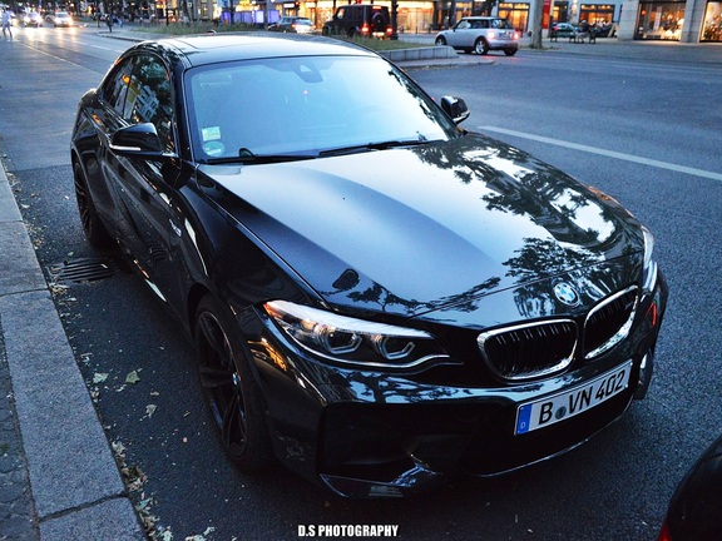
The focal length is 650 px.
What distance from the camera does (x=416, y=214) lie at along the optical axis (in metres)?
2.66

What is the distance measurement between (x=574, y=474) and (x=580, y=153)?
6.88 metres

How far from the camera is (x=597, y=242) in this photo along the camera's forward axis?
2.61 metres

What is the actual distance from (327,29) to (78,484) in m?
35.1

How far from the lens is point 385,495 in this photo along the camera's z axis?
217 centimetres

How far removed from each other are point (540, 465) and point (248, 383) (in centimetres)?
117

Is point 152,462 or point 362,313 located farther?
point 152,462

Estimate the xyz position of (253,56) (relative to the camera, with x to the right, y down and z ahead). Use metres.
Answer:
(-0.63, -1.25, 3.78)

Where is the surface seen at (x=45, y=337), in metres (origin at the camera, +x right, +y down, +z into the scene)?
(-1.85, 0.39, 3.79)

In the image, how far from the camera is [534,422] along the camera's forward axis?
2199 millimetres

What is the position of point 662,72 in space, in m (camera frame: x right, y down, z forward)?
(9.68, -6.39, 21.10)

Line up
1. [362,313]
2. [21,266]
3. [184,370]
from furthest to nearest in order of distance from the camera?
[21,266] > [184,370] > [362,313]

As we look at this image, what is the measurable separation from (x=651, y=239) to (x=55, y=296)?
12.4 feet

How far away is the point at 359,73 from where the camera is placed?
158 inches

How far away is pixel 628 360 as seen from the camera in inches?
96.7

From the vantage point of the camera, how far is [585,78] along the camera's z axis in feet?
61.3

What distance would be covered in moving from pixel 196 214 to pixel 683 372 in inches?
102

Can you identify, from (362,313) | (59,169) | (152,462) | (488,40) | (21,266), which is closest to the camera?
(362,313)

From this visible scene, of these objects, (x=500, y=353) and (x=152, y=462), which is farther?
(x=152, y=462)

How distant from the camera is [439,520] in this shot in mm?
2426

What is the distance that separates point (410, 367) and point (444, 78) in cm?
1782

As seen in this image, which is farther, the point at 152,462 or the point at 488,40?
the point at 488,40

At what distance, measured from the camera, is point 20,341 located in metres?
3.72
